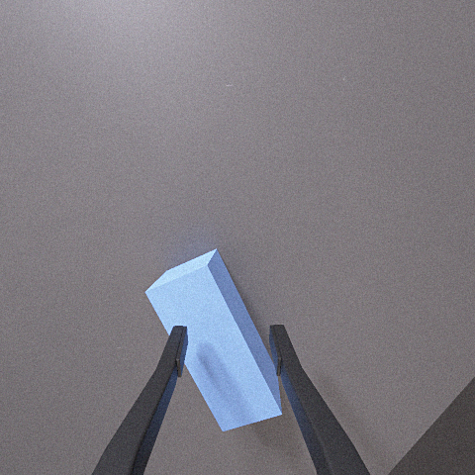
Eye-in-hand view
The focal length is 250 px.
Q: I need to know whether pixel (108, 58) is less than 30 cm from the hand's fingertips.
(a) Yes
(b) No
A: a
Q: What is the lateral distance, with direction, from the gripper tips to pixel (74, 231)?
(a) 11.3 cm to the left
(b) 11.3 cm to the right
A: a
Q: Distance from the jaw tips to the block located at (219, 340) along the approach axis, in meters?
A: 0.008 m.
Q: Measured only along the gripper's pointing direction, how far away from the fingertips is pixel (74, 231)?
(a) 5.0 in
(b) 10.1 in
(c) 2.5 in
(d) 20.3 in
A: c
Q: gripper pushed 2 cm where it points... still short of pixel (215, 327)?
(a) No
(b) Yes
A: a
